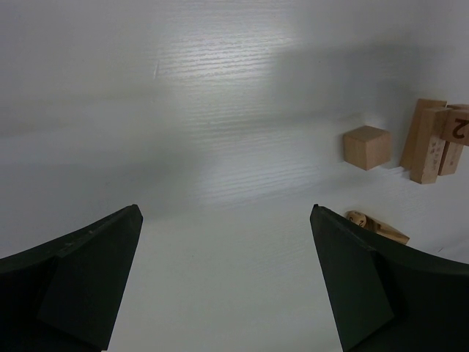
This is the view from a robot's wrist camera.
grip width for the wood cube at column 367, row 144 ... 4.1 centimetres.
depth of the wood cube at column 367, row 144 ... 25.4 centimetres.
